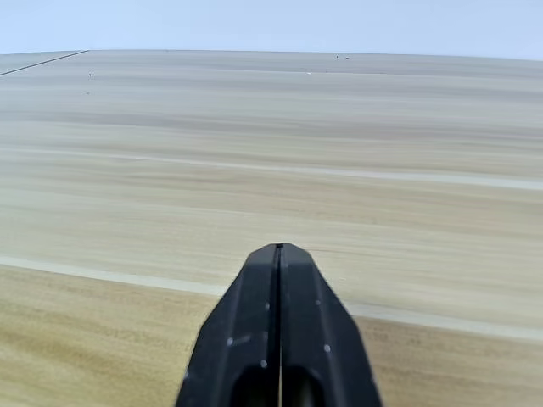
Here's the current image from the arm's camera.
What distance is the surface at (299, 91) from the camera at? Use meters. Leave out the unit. 0.358
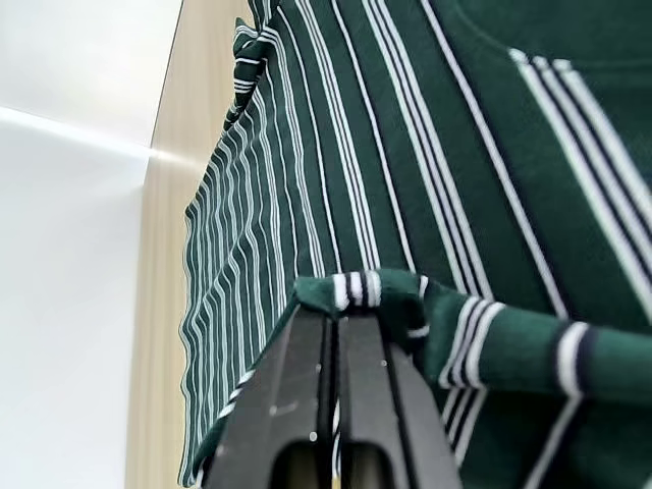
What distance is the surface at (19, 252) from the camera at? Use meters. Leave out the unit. 0.616
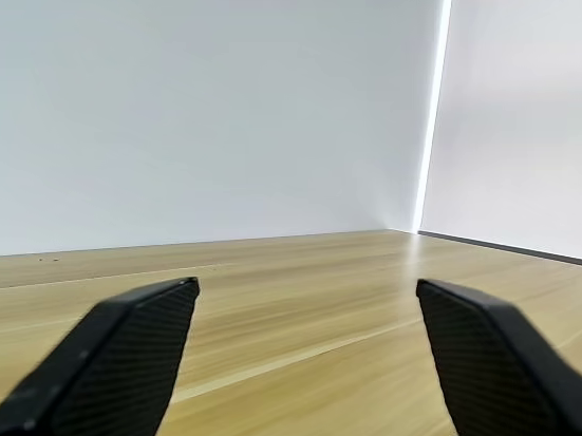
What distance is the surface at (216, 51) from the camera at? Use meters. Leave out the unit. 0.616
